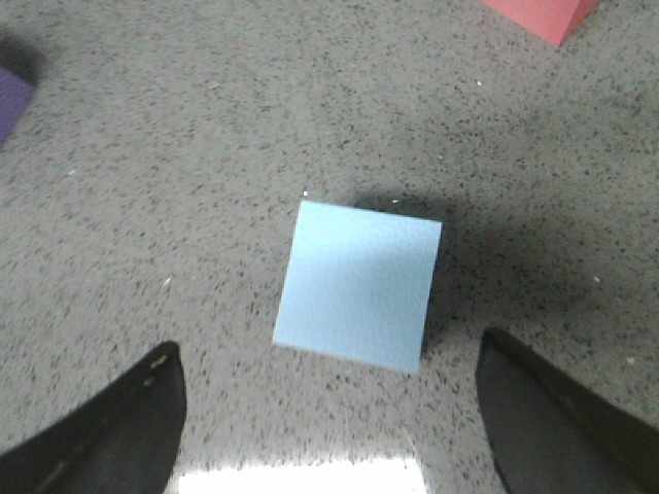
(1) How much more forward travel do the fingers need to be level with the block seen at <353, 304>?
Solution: 8 centimetres
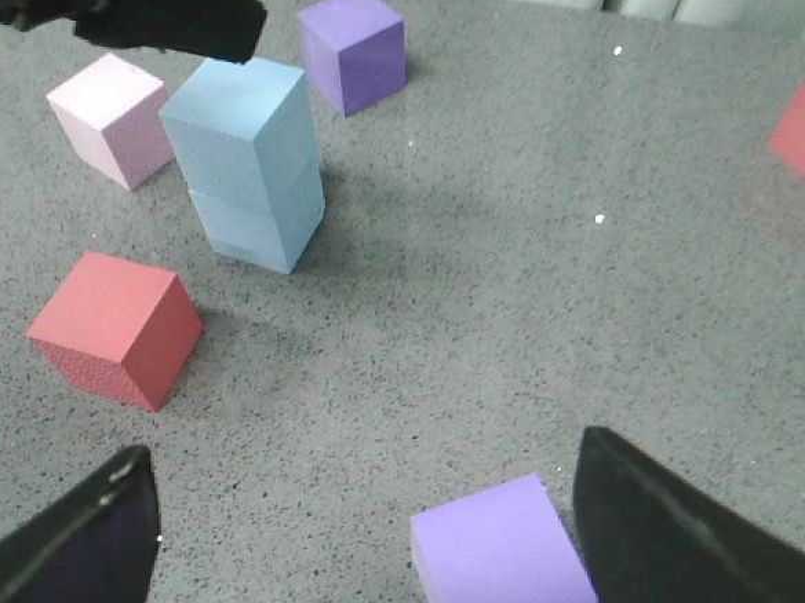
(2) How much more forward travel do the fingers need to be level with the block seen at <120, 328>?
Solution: 24 centimetres
